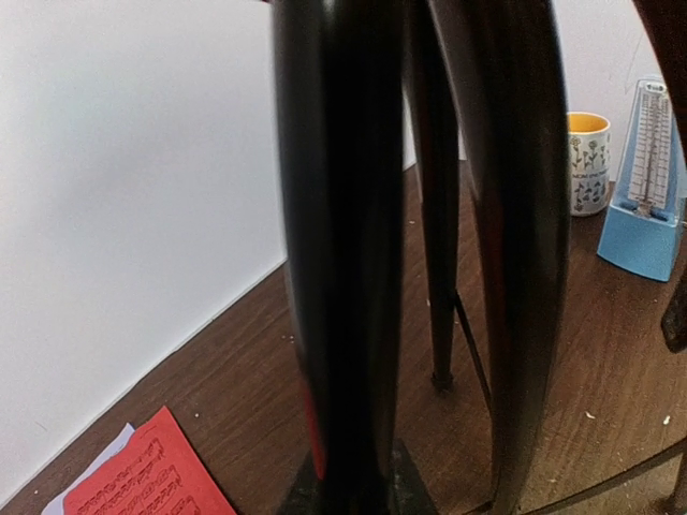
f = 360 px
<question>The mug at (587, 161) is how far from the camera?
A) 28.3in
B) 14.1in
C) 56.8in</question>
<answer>B)</answer>
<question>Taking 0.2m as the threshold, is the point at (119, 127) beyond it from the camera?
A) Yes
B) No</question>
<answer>A)</answer>
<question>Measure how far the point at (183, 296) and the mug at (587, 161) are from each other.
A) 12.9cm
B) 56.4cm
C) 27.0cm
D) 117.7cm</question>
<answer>B)</answer>
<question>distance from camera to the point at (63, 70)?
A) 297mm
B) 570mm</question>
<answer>A)</answer>
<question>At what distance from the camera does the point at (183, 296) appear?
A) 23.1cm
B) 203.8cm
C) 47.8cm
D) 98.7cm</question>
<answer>C)</answer>
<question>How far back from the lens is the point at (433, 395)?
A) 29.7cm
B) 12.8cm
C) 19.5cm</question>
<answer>A)</answer>
